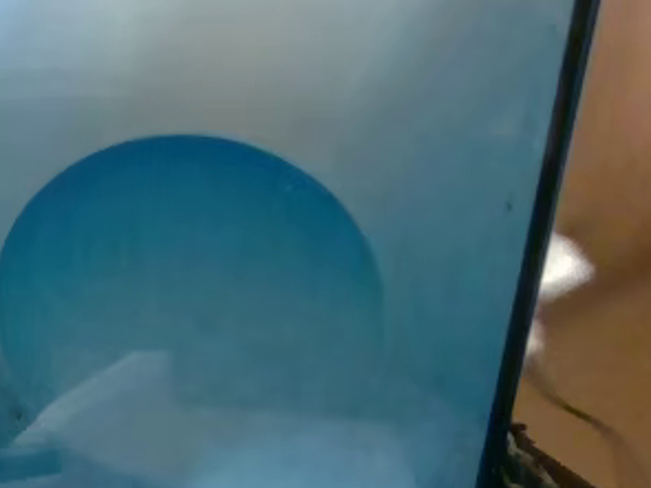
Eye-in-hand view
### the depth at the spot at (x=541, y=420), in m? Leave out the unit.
0.930

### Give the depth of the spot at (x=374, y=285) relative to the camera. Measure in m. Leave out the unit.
0.084

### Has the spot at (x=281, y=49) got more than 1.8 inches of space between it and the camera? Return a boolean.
True

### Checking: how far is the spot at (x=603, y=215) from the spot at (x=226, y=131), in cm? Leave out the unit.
56.5

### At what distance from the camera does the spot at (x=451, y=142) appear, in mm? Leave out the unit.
77

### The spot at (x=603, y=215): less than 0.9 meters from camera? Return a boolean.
True

